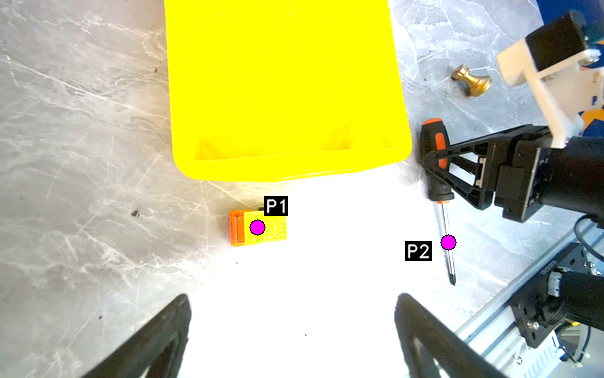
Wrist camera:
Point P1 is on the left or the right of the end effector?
Hmm, left.
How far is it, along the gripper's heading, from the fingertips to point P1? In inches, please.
3.4 inches in the pointing direction.
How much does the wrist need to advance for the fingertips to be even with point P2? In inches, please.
Estimated 6.0 inches.
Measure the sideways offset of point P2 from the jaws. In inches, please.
About 8.0 inches right, I think.
